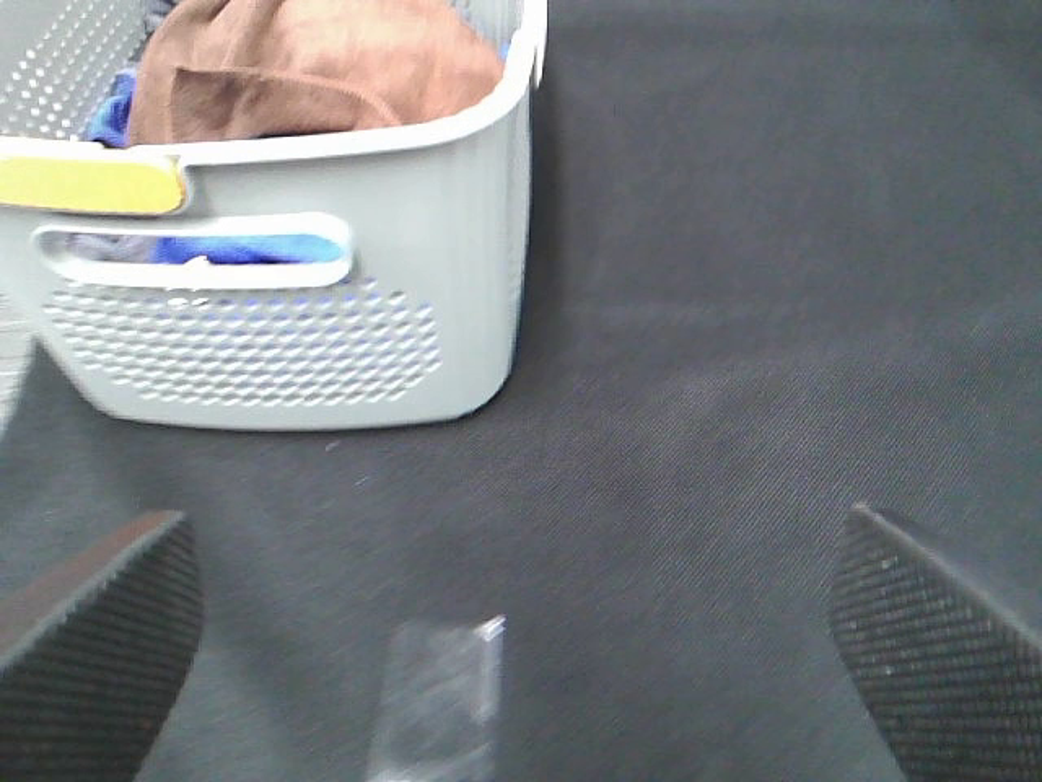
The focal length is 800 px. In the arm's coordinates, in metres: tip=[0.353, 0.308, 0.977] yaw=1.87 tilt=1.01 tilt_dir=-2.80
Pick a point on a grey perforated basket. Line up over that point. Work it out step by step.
Grey perforated basket: pixel (295, 326)
Going straight down, the gripper lands: below the image
Offset right in the image: about -0.101 m
Offset up in the image: about 0.169 m
Image right, in the arm's axes = (cos(yaw), sin(yaw)) = (cos(1.87), sin(1.87)) = (-0.295, 0.956)
Image up, in the arm's axes = (-sin(yaw), cos(yaw)) = (-0.956, -0.295)
Move = offset right * image right + offset up * image up = -0.101 * (-0.295, 0.956) + 0.169 * (-0.956, -0.295) = (-0.132, -0.146) m
New position = tip + move = (0.353, 0.308) + (-0.132, -0.146) = (0.221, 0.162) m
Distance to move = sqrt((-0.132)^2 + (-0.146)^2) = 0.197 m
Lined up before the move (within 0.02 m)? 0.197 >= 0.02, so no
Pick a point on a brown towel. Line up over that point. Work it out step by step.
Brown towel: pixel (311, 74)
Going straight down, the gripper lands: below the image
Offset right in the image: about -0.122 m
Offset up in the image: about 0.354 m
Image right, in the arm's axes = (cos(yaw), sin(yaw)) = (cos(1.87), sin(1.87)) = (-0.295, 0.956)
Image up, in the arm's axes = (-sin(yaw), cos(yaw)) = (-0.956, -0.295)
Move = offset right * image right + offset up * image up = -0.122 * (-0.295, 0.956) + 0.354 * (-0.956, -0.295) = (-0.302, -0.221) m
New position = tip + move = (0.353, 0.308) + (-0.302, -0.221) = (0.051, 0.087) m
Distance to move = sqrt((-0.302)^2 + (-0.221)^2) = 0.374 m
Lined up before the move (within 0.02 m)? 0.374 >= 0.02, so no
